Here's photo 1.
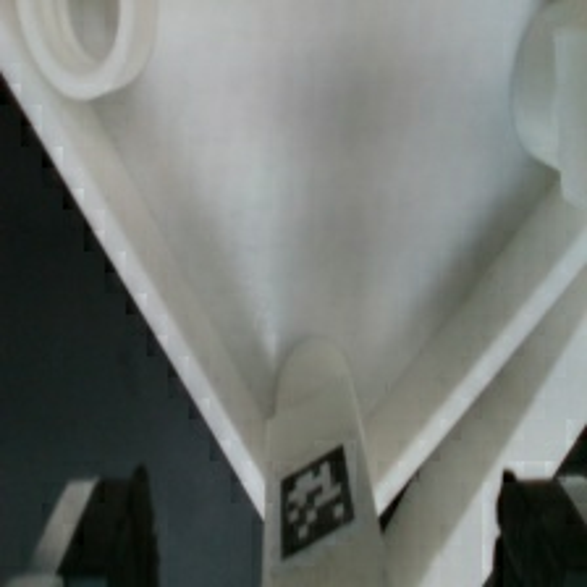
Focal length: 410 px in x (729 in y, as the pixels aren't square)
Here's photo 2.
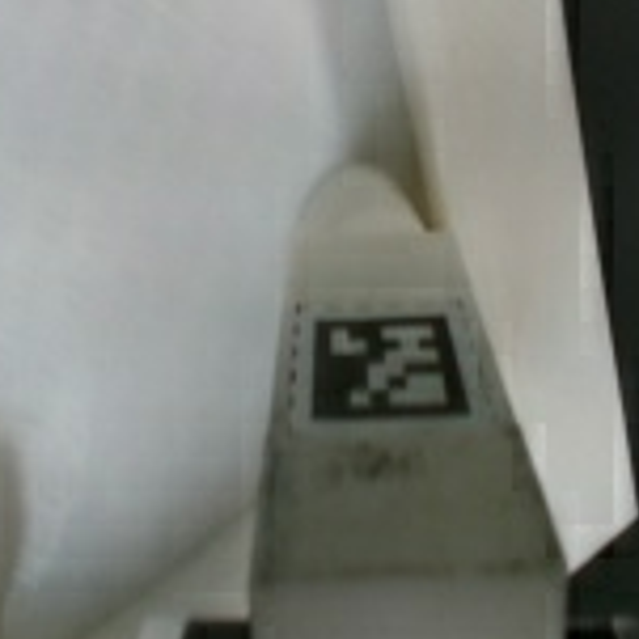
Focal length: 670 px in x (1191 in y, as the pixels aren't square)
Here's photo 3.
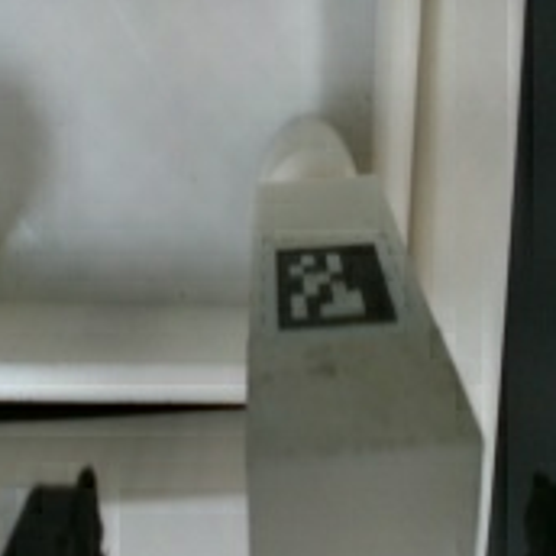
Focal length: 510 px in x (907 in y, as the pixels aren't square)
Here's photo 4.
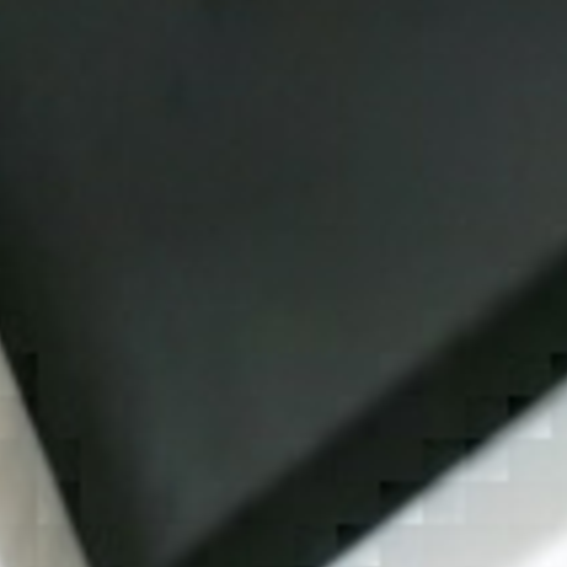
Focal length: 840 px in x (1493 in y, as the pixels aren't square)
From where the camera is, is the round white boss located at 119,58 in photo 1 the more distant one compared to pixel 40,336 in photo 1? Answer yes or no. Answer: No
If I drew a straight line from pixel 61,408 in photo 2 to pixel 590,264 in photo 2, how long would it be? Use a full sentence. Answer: As the crow flies, pixel 61,408 in photo 2 to pixel 590,264 in photo 2 is 0.116 metres.
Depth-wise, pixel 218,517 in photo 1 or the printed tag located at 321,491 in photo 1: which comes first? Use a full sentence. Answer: Comparing pixel 218,517 in photo 1 and the printed tag located at 321,491 in photo 1, the smaller distance from the camera belongs to the printed tag located at 321,491 in photo 1.
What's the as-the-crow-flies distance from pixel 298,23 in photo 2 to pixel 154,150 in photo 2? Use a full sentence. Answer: The actual distance between pixel 298,23 in photo 2 and pixel 154,150 in photo 2 is close to 0.035 metres.
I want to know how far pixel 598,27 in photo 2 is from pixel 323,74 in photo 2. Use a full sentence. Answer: The 3D distance between pixel 598,27 in photo 2 and pixel 323,74 in photo 2 comes to 0.064 metres.
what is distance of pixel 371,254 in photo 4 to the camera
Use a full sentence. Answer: Relative to the camera, pixel 371,254 in photo 4 sits at a depth of 0.202 metres.
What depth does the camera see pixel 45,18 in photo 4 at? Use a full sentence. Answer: Seen from the camera, pixel 45,18 in photo 4 lies at a depth of 0.195 metres.
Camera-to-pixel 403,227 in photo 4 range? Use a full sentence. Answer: Looking through the camera, pixel 403,227 in photo 4 is about 0.200 metres away.
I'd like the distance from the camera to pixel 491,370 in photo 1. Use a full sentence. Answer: Pixel 491,370 in photo 1 is at a depth of 0.146 metres.
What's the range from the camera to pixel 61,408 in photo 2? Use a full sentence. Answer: From the lens, pixel 61,408 in photo 2 is about 0.155 metres away.
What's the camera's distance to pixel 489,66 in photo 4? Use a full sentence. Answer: Pixel 489,66 in photo 4 appears at a camera distance of 0.190 metres.
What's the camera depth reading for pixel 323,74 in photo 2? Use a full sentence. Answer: The range from the camera to pixel 323,74 in photo 2 is 0.146 metres.
